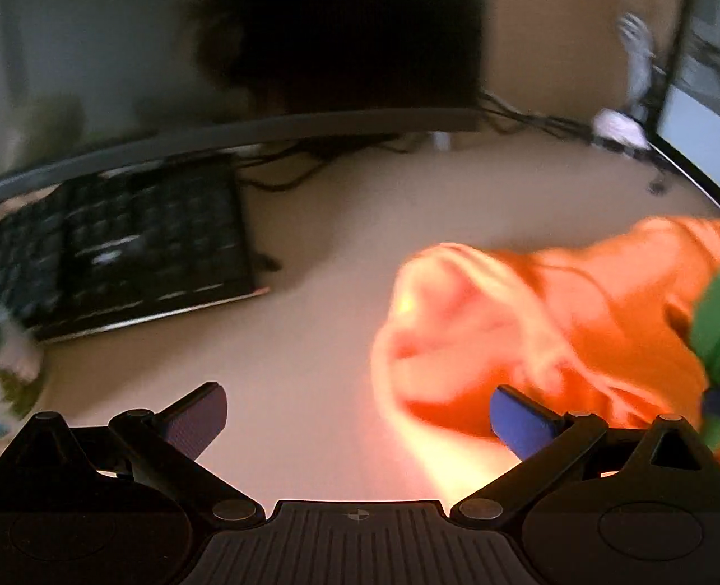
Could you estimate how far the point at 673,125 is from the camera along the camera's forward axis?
1.313 ft

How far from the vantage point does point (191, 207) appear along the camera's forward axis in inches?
12.02

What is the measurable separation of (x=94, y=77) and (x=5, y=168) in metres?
0.12

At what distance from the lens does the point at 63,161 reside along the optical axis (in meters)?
0.25

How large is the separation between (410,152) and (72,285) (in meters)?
0.37

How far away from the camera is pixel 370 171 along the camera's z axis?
1.388 feet

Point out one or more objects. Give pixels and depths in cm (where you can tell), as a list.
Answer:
- orange garment (569,331)
- table (311,275): 31.9 cm

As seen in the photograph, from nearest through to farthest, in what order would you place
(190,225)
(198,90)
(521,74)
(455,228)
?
1. (198,90)
2. (190,225)
3. (455,228)
4. (521,74)

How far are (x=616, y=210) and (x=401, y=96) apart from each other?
0.928 feet

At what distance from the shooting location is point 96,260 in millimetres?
277

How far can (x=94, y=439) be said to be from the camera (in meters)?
0.08

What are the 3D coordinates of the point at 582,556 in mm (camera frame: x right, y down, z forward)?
(33, 39, 45)

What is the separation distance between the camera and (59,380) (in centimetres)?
24.3

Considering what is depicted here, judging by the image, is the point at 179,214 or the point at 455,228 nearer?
the point at 179,214

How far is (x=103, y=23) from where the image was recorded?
194 millimetres

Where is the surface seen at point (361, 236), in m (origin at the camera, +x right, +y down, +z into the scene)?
(0.001, -0.048, 0.353)

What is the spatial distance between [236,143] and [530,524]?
29.4cm

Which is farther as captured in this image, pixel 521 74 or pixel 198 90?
pixel 521 74
